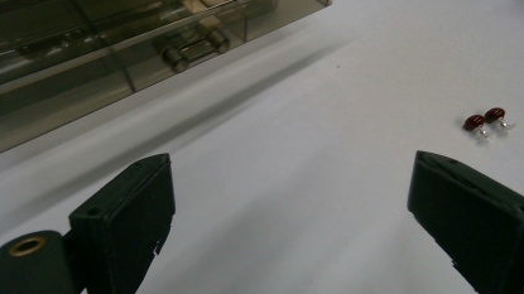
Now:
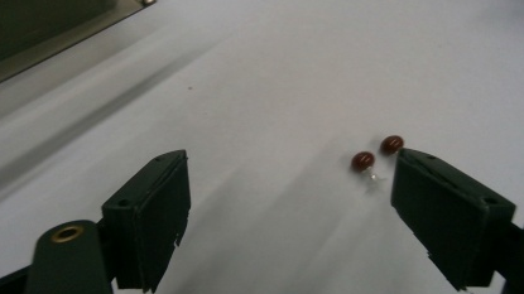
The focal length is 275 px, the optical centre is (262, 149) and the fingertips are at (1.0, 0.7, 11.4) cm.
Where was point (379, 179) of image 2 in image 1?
[488, 134]
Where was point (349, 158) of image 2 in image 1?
[463, 119]
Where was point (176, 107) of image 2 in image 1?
[330, 78]
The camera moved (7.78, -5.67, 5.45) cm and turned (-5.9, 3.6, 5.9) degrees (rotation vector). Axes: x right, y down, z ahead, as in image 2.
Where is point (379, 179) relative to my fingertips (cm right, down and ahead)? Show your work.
Match in image 1: (488, 134)
Lens distortion: small
With the camera's turn undone = (488, 134) rotated by (5.9, -3.6, -5.9) degrees = (459, 85)
Disparity in y = 85 - 179 = -94 px
Pixels from centre = 85 - 149 = -64 px
Depth = (focal length * move down - pixels from centre * move ahead) / disparity = (275 * (-5.67) - (-64) * 5.45) / (-94) = (-1559.25 - (-348.8)) / (-94) = -1210.45 / (-94) = 12.9 cm
Right of the camera = (x - centre x) * depth / focal length = (379 - 262) * 12.9 / 275 = 5.5 cm
Down from the camera = (y - centre y) * depth / focal length = (179 - 149) * 12.9 / 275 = 1.4 cm
Offset = (right, down, depth) - fingertips = (5.5, 1.4, 12.9) - (1.0, 0.7, 11.4) = (4.5, 0.7, 1.5) cm
Between the fingers? maybe
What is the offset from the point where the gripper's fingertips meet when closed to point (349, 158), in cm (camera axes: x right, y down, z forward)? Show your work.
Match in image 1: (463, 119)
Lens distortion: small
With the camera's turn undone = (463, 119) rotated by (5.9, -3.6, -5.9) degrees = (436, 73)
Disparity in x = 436 - 349 = 87 px
Pixels from centre = 436 - 262 = 174 px
Depth = (focal length * move right - pixels from centre * move ahead) / disparity = (275 * 7.78 - 174 * 5.45) / 87 = (2139.5 - 948.3) / 87 = 1191.2 / 87 = 13.7 cm
Right of the camera = (x - centre x) * depth / focal length = (349 - 262) * 13.7 / 275 = 4.3 cm
Down from the camera = (y - centre y) * depth / focal length = (158 - 149) * 13.7 / 275 = 0.4 cm
Offset = (right, down, depth) - fingertips = (4.3, 0.4, 13.7) - (1.0, 0.7, 11.4) = (3.3, -0.3, 2.3) cm
Between the fingers? no
